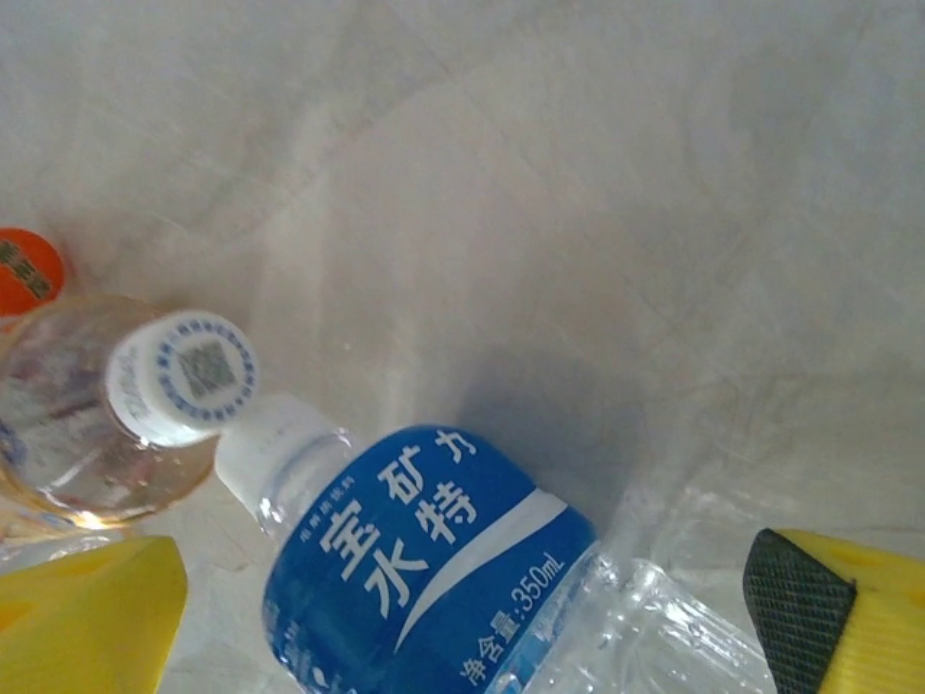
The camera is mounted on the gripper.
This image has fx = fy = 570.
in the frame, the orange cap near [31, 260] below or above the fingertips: above
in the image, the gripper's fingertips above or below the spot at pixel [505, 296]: below
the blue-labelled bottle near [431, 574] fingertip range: 0.3 inches
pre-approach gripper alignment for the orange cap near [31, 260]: 5.8 inches to the left, then 0.6 inches up
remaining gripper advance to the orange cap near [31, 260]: 4.7 inches
